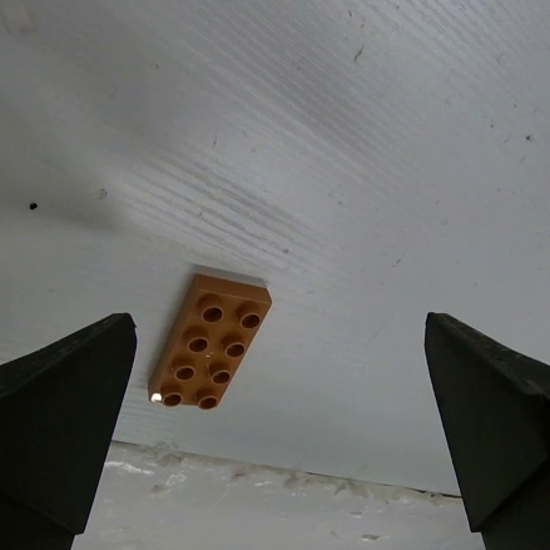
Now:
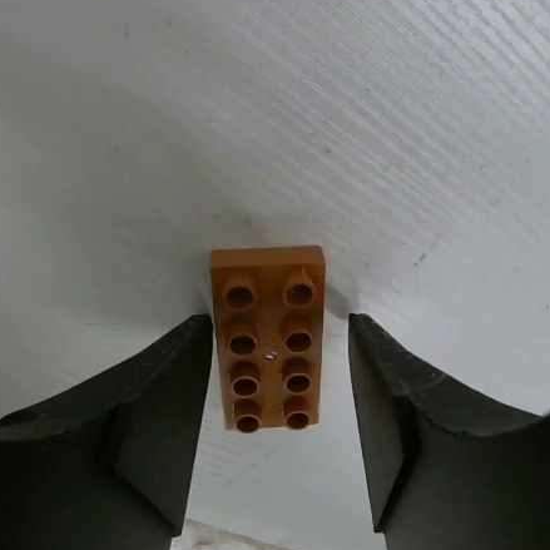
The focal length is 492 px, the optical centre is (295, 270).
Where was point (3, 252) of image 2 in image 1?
[113, 290]
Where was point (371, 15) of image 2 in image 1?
[371, 120]
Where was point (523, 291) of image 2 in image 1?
[461, 275]
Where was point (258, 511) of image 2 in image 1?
[279, 446]
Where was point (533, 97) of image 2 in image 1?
[468, 158]
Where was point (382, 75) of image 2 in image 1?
[376, 154]
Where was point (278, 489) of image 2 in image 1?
[295, 427]
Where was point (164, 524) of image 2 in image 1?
on the gripper
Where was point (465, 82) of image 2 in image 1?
[427, 153]
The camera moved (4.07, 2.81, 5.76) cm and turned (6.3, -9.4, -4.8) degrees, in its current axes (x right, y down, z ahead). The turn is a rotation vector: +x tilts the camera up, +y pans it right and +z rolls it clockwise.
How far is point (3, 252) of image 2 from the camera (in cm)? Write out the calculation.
In image 1: (113, 290)
Lens distortion: small
Without the rotation = (113, 290) rotated by (-6.3, 9.4, 4.8) degrees = (196, 331)
Shift in x = 196 − 3 = 193 px
Pixels from centre = 196 − 295 = -99 px
Depth = (focal length × move right − pixels from centre × move ahead) ÷ shift = (492 × 4.07 − (-99) × 5.76) ÷ 193 = (2002.44 − (-570.24)) ÷ 193 = 2572.68 ÷ 193 = 13.3 cm
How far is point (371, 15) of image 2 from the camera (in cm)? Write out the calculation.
In image 1: (371, 120)
Lens distortion: small
Without the rotation = (371, 120) rotated by (-6.3, 9.4, 4.8) degrees = (464, 183)
Shift in y = 183 − 15 = 168 px
Pixels from centre = 183 − 270 = -87 px
Depth = (focal length × move down − pixels from centre × move ahead) ÷ shift = (492 × 2.81 − (-87) × 5.76) ÷ 168 = (1382.52 − (-501.12)) ÷ 168 = 1883.64 ÷ 168 = 11.2 cm
